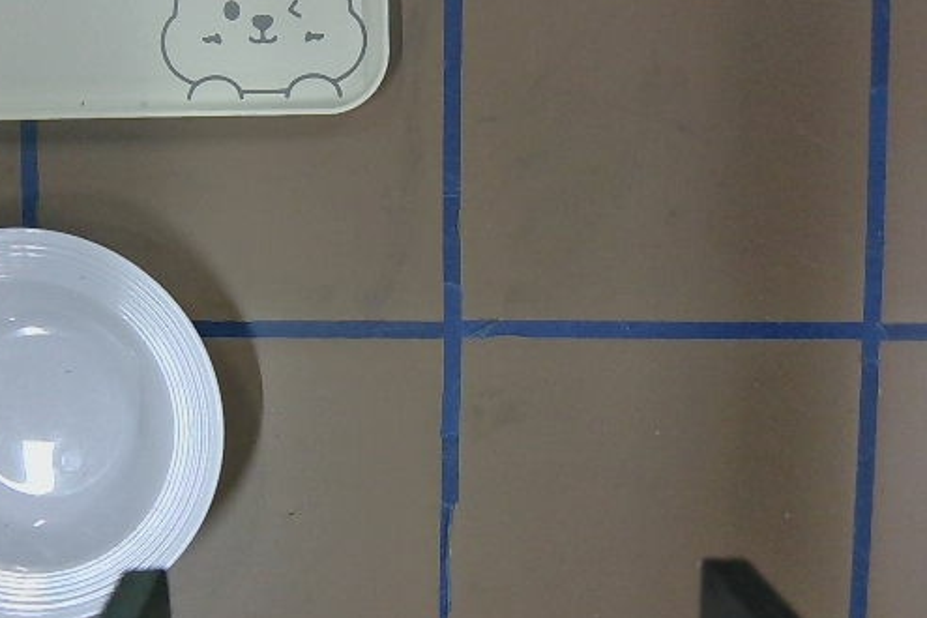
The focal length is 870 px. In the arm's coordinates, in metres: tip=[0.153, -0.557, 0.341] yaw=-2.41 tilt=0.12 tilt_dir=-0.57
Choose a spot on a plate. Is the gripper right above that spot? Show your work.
Plate: pixel (27, 414)
Spot straight below the gripper: (408, 370)
Error right in the image ≈ -0.222 m
Error up in the image ≈ -0.021 m
Image right, in the arm's axes = (cos(yaw), sin(yaw)) = (cos(-2.41), sin(-2.41)) = (-0.744, -0.668)
Image up, in the arm's axes = (-sin(yaw), cos(yaw)) = (0.668, -0.744)
Move = error right * image right + error up * image up = -0.222 * (-0.744, -0.668) + (-0.021) * (0.668, -0.744) = (0.151, 0.164) m
Goal = tip + move = (0.153, -0.557) + (0.151, 0.164) = (0.304, -0.393) m
Length of the move = sqrt(0.151^2 + 0.164^2) = 0.223 m
Lined up (within 0.02 m)? 0.223 >= 0.02, so no
